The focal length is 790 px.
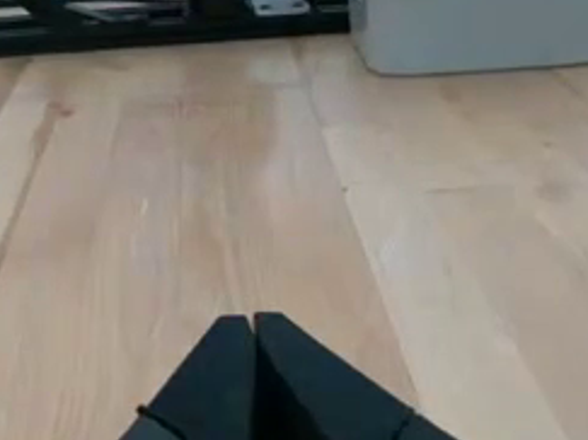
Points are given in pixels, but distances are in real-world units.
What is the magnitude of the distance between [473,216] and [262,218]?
11.2 cm

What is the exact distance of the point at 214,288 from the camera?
37.5 centimetres

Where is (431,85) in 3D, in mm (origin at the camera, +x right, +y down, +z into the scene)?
(100, -101, 608)

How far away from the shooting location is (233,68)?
0.653 metres

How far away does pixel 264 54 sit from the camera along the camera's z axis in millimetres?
683

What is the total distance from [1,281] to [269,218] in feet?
0.484

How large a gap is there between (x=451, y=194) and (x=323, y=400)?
1.279 ft

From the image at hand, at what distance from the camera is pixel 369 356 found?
1.091 ft

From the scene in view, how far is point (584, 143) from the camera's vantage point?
514mm

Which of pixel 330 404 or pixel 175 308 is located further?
pixel 175 308

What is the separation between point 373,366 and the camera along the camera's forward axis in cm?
32.8

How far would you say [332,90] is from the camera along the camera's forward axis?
603 millimetres

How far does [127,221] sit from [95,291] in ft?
0.224

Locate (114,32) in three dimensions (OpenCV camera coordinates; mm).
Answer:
(-165, -172, 700)

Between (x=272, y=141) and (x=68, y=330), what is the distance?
224 mm

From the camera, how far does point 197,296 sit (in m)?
0.368

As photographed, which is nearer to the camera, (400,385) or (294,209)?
(400,385)

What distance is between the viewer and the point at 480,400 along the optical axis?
0.313 metres

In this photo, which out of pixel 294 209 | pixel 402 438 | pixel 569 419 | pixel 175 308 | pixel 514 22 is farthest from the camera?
pixel 514 22

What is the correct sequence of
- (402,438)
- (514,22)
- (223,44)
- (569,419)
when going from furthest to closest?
1. (223,44)
2. (514,22)
3. (569,419)
4. (402,438)

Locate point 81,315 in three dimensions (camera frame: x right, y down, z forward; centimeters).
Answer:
(-9.9, 4.5, 35.3)

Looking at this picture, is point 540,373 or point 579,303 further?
point 579,303

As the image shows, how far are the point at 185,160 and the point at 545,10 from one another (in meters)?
0.295
